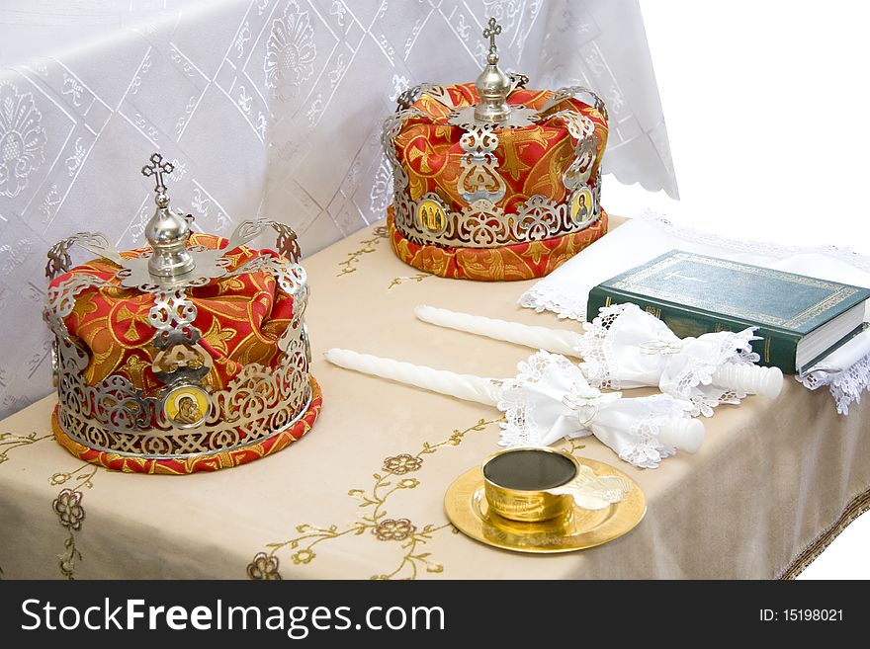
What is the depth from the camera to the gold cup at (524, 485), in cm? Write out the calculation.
Edge pixels: (481, 472), (578, 472)
Real size across the view ~ 8.9 cm
Size in the image = 578 - 481 = 97 px
Focal length ~ 1250 px
Depth = focal length * real size / size in the image = 1250 * 8.9 / 97 = 114.7 cm
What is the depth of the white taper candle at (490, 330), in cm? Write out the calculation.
Edge pixels: (415, 312), (581, 345)
Real size across the view ~ 21.2 cm
Size in the image = sqrt((581 - 415)**2 + (345 - 312)**2) = 169 px
Depth = focal length * real size / size in the image = 1250 * 21.2 / 169 = 156.8 cm
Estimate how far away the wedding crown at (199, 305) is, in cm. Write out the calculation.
Edge pixels: (157, 152), (157, 474)
Real size across the view ~ 33.1 cm
Size in the image = 474 - 152 = 322 px
Depth = focal length * real size / size in the image = 1250 * 33.1 / 322 = 128.5 cm
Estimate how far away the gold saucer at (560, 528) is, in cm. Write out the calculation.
Edge pixels: (446, 517), (646, 498)
Real size across the view ~ 18.4 cm
Size in the image = sqrt((646 - 446)**2 + (517 - 498)**2) = 201 px
Depth = focal length * real size / size in the image = 1250 * 18.4 / 201 = 114.4 cm
